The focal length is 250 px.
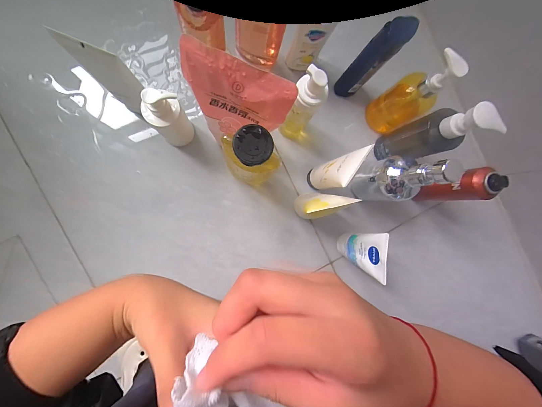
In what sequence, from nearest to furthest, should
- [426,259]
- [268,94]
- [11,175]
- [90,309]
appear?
[90,309] < [268,94] < [11,175] < [426,259]

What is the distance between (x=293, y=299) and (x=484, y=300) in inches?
24.54

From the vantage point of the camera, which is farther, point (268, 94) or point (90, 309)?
point (268, 94)

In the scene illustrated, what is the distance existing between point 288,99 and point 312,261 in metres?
0.315

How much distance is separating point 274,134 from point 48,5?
0.440m

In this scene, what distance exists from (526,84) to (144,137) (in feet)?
2.168

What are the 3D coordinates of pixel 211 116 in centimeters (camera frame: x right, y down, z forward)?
(-8.3, -12.3, 35.2)

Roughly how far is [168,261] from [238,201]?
16.5 centimetres

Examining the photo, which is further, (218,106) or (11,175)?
(11,175)

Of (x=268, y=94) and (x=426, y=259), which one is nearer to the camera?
(x=268, y=94)

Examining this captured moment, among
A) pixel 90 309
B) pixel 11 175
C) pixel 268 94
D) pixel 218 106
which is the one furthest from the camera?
pixel 11 175

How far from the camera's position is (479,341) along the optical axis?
20.82 inches

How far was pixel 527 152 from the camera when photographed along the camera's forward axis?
45.6 centimetres

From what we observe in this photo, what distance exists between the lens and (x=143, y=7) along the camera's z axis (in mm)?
450

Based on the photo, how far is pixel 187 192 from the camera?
1.507ft

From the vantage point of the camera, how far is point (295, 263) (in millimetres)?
480

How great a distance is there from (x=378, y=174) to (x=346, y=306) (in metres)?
0.323

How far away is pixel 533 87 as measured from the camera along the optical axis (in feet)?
1.330

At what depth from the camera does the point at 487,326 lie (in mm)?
531

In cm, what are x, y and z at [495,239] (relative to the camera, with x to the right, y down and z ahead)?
(48.8, 7.9, 54.0)

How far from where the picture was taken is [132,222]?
44.9 centimetres

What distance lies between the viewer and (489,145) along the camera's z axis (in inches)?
20.71

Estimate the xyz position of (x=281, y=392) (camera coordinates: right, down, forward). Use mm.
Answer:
(5, 96, 127)
